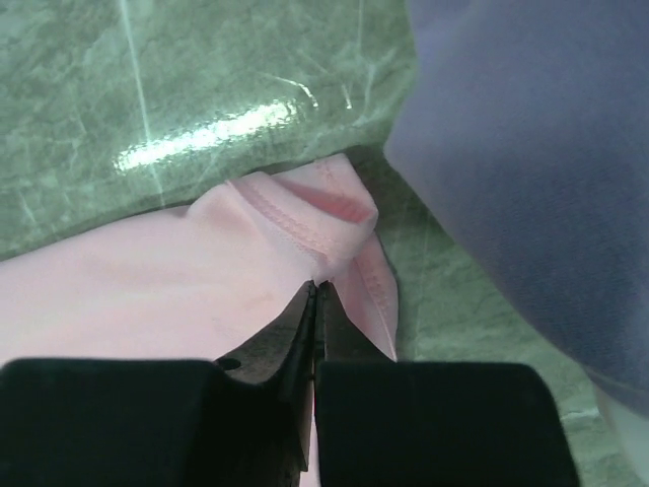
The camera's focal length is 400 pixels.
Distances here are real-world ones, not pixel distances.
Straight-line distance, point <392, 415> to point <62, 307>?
around 0.233 m

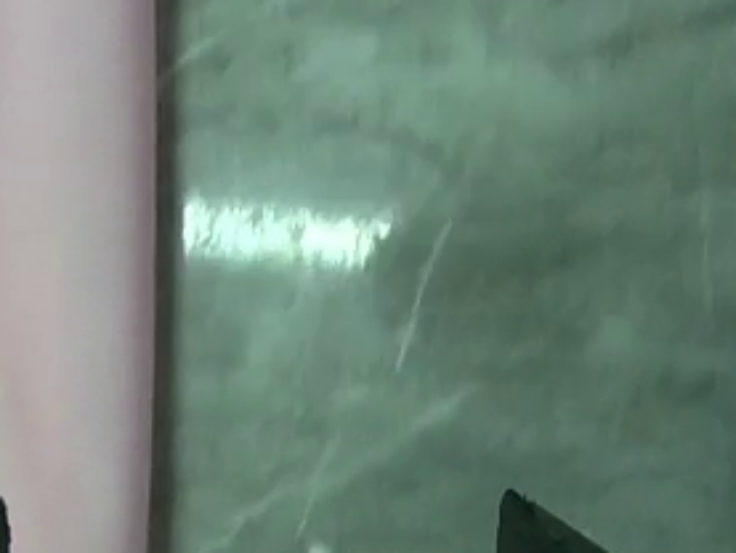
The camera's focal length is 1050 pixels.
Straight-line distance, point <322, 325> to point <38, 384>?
around 0.073 m

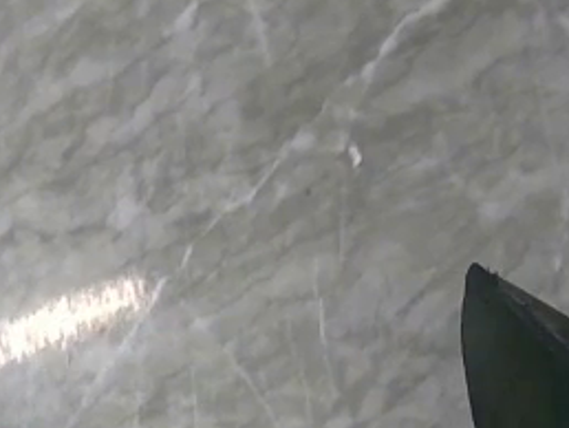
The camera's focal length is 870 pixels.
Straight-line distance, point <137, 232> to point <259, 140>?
around 0.057 m

